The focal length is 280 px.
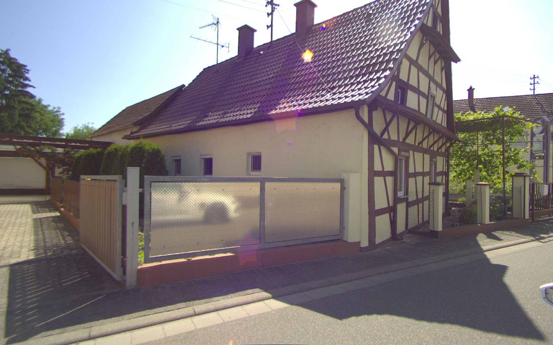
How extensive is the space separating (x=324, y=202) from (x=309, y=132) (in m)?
1.78

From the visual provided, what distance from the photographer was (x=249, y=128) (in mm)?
7835

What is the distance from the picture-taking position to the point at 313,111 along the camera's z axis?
6.24 meters

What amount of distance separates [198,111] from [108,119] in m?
11.8

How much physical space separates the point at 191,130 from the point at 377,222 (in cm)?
649

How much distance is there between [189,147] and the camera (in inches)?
387

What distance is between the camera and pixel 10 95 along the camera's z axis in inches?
1432

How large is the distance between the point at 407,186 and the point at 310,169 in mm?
3085

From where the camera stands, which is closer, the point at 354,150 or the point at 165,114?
the point at 354,150

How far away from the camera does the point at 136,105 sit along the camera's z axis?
16991mm

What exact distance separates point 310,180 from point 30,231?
23.1 ft

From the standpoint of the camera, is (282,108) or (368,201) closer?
(368,201)

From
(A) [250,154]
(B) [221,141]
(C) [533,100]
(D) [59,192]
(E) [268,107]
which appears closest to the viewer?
(E) [268,107]

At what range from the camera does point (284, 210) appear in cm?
505

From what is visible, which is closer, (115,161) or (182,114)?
(115,161)

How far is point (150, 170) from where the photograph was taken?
7.99m

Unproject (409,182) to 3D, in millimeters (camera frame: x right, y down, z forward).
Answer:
(3659, 201, 7901)

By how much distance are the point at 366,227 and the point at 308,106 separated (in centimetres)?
277

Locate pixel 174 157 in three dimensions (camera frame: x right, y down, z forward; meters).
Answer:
(-3.86, -0.59, 10.55)

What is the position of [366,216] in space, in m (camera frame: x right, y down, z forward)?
(1.82, 0.83, 5.87)

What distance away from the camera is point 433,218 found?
23.7 feet

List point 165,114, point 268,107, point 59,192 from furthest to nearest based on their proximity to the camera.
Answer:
1. point 165,114
2. point 59,192
3. point 268,107

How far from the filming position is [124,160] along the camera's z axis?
27.1 ft
